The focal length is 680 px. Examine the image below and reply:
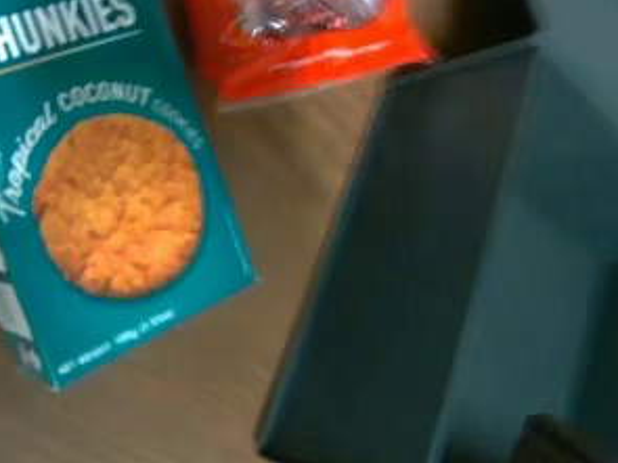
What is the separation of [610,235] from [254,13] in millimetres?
250

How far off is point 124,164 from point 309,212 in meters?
0.115

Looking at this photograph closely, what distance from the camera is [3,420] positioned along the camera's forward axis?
218 millimetres

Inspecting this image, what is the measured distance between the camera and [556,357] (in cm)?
40.7

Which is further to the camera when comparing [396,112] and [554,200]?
[554,200]

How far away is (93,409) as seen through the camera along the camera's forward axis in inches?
9.42

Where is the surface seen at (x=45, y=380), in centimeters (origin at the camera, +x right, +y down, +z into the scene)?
(-7.9, 4.5, 19.6)

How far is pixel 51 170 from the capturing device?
0.615 feet

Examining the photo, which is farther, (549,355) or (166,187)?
(549,355)

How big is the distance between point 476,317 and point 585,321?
0.689ft

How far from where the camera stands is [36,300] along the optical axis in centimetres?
18.6

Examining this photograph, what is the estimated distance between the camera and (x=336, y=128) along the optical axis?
12.33 inches

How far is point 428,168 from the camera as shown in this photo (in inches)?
11.25

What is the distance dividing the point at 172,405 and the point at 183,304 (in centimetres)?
6.2

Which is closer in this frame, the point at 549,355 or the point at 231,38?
the point at 231,38

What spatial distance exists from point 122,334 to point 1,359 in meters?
0.051

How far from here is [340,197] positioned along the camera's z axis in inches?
12.35

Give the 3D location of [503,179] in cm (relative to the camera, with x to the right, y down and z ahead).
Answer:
(6.7, -1.9, 25.6)

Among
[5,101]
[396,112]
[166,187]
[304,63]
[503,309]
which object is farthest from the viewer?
[503,309]

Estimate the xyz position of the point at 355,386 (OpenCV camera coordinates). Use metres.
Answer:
(0.016, 0.057, 0.261)

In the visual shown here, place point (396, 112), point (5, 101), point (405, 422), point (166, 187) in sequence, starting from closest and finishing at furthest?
1. point (5, 101)
2. point (166, 187)
3. point (405, 422)
4. point (396, 112)

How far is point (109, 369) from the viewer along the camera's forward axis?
9.57 inches

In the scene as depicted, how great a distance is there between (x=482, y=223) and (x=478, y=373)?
0.138 metres
